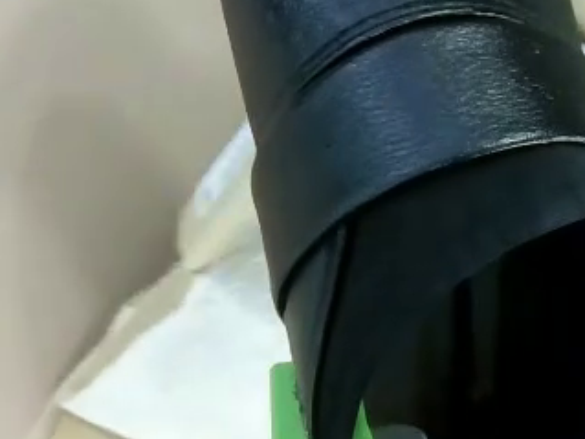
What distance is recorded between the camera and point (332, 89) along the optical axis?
0.098 m

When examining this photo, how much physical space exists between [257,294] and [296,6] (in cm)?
20.7

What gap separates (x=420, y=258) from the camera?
0.090m

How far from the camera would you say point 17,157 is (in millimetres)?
380

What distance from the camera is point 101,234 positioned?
1.310ft

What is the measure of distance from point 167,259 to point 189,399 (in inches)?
3.67

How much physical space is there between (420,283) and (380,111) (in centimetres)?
2.5

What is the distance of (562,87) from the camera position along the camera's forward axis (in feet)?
0.305

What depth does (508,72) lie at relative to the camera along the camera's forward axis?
92mm

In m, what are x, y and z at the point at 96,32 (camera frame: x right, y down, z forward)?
(-0.114, -0.109, 0.363)

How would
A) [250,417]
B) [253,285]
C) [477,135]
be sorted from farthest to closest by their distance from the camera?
[250,417] → [253,285] → [477,135]

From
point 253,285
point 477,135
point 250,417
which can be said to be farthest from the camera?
point 250,417

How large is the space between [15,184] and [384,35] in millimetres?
344

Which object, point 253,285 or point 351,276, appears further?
point 253,285

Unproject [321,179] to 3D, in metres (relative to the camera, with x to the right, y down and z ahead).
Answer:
(0.004, -0.006, 0.096)

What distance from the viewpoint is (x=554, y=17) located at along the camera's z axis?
105mm

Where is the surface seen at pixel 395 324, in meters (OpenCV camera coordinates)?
(0.015, 0.015, 0.093)

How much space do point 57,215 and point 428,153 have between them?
1.137 feet

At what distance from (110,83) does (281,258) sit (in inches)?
11.89

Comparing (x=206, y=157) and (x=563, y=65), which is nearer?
(x=563, y=65)

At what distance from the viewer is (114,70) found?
0.371 metres

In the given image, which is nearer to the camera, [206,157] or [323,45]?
[323,45]

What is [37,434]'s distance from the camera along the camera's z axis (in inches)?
16.00
